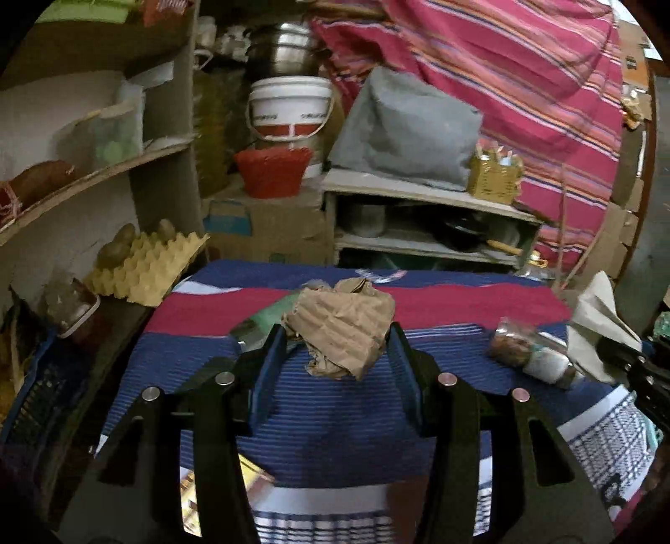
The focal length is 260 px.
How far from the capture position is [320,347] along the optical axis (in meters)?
0.098

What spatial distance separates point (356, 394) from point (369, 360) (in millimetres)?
175

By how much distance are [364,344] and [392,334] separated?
0.61 inches

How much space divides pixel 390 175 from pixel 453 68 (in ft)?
1.954

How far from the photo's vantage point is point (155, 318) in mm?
306

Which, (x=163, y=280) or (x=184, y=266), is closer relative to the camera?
(x=163, y=280)

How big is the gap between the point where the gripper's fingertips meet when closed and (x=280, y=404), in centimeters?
15.2

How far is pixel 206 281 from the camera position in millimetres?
365

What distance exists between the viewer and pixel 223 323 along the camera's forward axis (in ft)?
1.012

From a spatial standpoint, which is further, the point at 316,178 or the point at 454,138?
the point at 316,178

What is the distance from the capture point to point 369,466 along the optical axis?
6.92 inches

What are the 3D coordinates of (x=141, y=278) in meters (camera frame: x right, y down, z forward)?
(-0.438, 0.028, 0.465)

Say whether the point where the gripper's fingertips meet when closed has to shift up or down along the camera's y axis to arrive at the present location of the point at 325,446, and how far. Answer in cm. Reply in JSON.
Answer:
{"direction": "down", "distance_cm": 12.7}

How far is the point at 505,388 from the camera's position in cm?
23.4

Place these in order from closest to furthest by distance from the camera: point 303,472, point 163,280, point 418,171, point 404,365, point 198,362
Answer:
point 404,365
point 303,472
point 198,362
point 163,280
point 418,171

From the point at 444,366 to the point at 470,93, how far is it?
1.074m

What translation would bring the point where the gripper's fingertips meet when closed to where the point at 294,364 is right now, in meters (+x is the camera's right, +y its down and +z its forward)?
(-0.045, 0.074, 0.142)

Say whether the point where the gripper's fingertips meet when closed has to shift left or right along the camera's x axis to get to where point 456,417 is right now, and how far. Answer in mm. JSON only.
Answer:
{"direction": "right", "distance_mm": 32}

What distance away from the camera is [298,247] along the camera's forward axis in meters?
0.655

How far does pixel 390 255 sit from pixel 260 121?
647mm

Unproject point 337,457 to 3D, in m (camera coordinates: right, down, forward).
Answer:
(0.002, 0.168, 0.183)

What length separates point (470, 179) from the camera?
71.7 cm

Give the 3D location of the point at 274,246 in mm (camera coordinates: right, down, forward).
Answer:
(-159, -54, 663)

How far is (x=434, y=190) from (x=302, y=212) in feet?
1.349

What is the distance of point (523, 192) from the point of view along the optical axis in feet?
3.296

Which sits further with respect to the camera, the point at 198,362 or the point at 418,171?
the point at 418,171

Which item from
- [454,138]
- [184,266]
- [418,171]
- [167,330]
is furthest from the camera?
[418,171]
